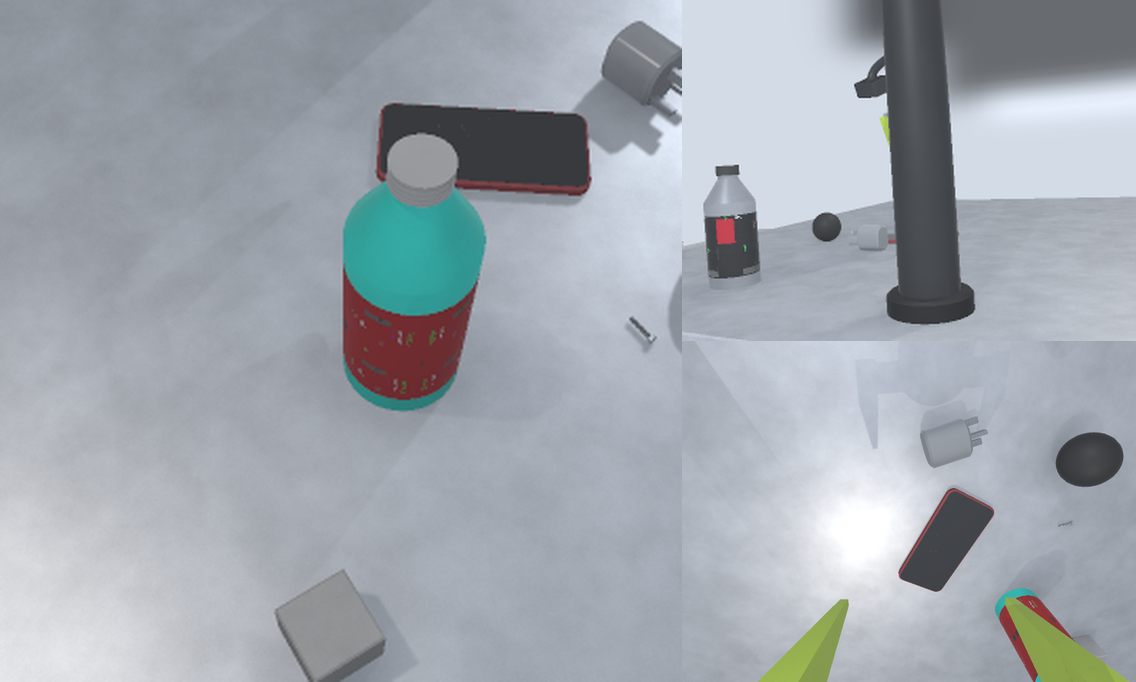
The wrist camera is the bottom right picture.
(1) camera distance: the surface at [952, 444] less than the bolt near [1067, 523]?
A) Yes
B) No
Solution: A)
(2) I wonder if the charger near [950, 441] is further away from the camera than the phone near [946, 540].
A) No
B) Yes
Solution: A)
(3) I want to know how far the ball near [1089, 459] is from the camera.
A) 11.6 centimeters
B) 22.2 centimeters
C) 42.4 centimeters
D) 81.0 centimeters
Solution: B)
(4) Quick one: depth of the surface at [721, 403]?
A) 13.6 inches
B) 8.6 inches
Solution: B)
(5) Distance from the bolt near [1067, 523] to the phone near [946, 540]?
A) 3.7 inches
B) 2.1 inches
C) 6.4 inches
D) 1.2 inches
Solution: C)
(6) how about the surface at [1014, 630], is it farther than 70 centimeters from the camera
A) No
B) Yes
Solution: A)
